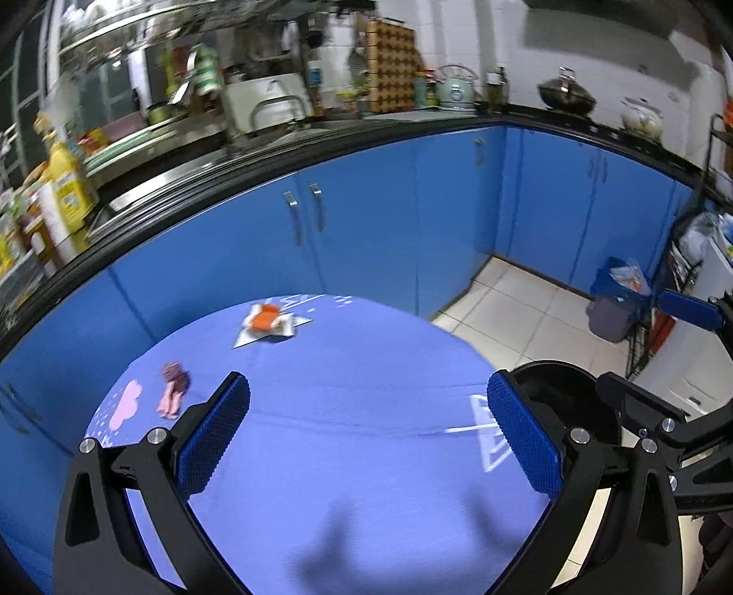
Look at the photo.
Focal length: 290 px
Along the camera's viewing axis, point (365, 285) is 78.6 centimeters out.
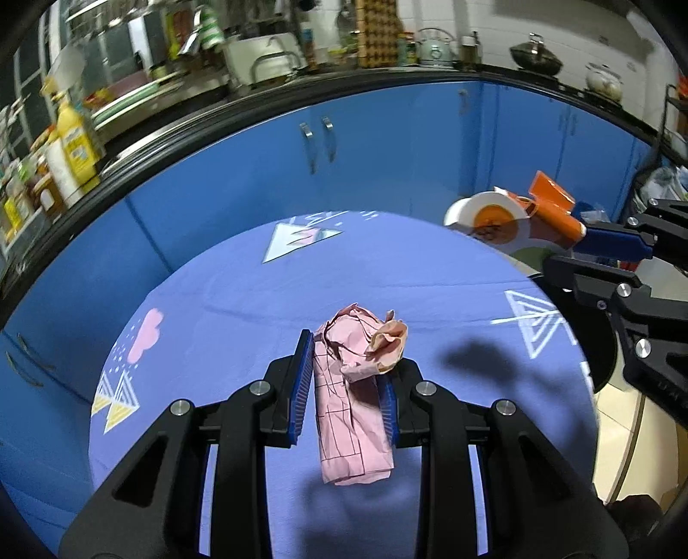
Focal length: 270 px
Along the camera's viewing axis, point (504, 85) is 83.8 centimeters out.
